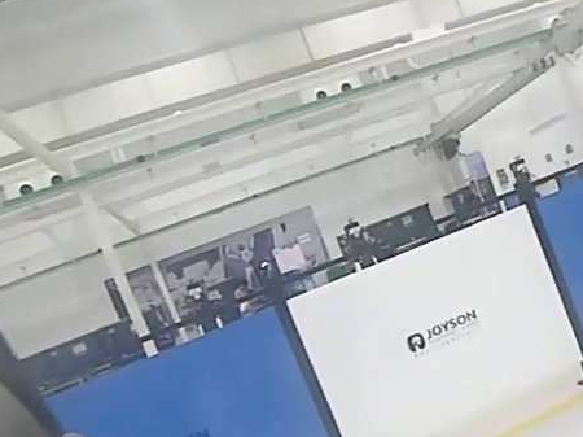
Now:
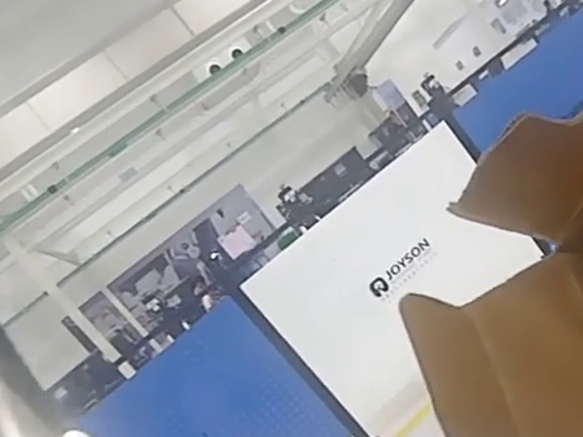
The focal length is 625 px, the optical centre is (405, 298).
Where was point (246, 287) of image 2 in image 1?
[292, 304]
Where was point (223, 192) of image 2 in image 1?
[291, 209]
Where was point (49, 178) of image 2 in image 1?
[140, 148]
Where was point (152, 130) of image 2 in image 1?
[247, 133]
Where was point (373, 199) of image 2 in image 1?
[432, 258]
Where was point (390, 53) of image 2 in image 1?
[487, 128]
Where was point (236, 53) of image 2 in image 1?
[345, 87]
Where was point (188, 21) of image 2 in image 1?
[311, 46]
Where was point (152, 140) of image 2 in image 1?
[244, 142]
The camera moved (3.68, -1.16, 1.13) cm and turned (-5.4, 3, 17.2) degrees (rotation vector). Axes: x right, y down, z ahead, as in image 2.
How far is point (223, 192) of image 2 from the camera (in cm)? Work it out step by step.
Same point in image 1: (291, 209)
Lens distortion: small
With the camera's turn undone = (291, 209) rotated by (5.4, -3, -17.2) degrees = (224, 191)
Disparity in x = 224 − 223 = 1 px, too small to triangulate
Depth by eye ≈ 551.4 cm
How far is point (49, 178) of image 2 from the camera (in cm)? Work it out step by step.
Same point in image 1: (140, 148)
Lens distortion: too large to triangulate
Depth by eye ≈ 525.8 cm
